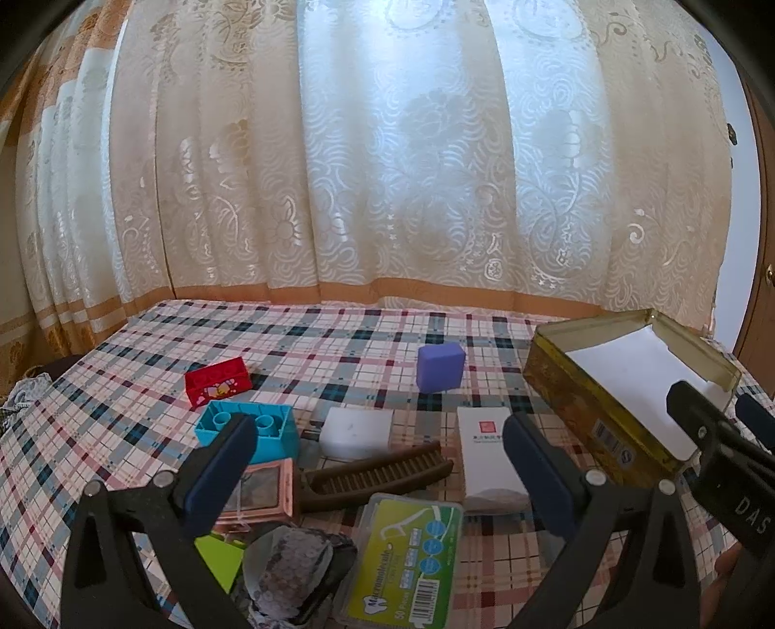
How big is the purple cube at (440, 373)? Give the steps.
Physical size ~ 4.2 cm
Edges: (440, 344), (440, 391)
Apparent size = 391 - 344 = 47 px
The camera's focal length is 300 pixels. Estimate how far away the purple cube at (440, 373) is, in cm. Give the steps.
Distance from the camera = focal length * physical size / apparent size = 300 * 4.2 / 47 = 26.8 cm
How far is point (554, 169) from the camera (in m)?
0.286
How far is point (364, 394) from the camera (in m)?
0.259
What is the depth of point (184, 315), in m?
0.416
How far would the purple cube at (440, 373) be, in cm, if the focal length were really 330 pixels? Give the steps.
Distance from the camera = focal length * physical size / apparent size = 330 * 4.2 / 47 = 29.5 cm
